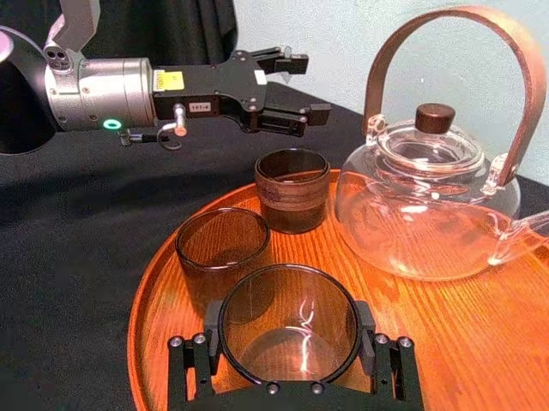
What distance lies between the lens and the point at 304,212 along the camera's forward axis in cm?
31.6

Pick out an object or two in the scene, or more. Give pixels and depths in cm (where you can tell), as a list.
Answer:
- glass [291,318]
- tray [464,333]: 23.2 cm

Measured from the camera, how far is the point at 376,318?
0.246 m

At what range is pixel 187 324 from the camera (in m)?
0.248

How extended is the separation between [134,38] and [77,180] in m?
0.545

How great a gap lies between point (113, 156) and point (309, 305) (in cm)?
44.4

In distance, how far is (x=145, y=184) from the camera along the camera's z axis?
43.9cm

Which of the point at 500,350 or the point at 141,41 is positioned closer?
the point at 500,350

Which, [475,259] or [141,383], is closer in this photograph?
[141,383]

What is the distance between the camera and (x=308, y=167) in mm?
347

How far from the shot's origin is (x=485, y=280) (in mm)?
268

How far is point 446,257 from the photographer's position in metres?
0.250

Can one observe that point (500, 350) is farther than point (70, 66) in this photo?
No

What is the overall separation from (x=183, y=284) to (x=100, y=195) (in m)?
0.218

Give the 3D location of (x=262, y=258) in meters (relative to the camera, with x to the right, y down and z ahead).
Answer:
(-0.009, 0.032, 0.228)

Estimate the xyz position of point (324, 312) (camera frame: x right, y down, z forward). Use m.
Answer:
(0.027, 0.057, 0.188)

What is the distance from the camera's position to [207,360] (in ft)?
0.481

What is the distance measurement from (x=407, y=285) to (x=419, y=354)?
0.200 ft
